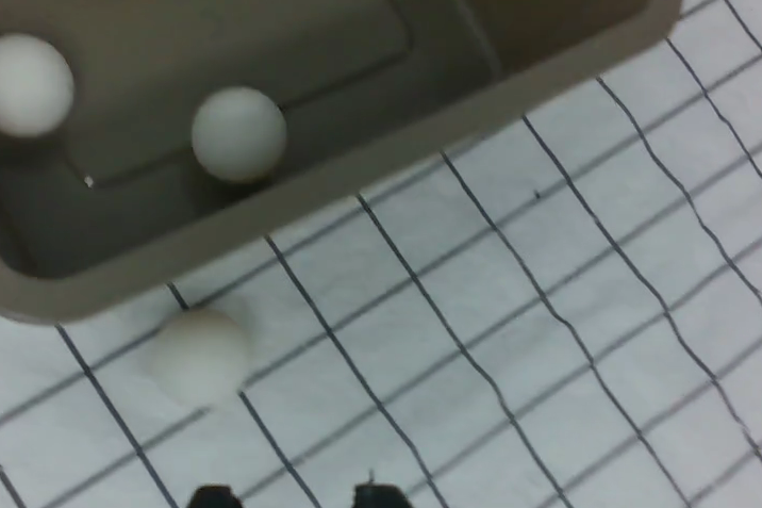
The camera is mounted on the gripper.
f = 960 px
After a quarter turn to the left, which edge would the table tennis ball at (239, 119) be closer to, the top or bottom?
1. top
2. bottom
2. bottom
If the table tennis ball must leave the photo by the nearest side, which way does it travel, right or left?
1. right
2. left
2. left
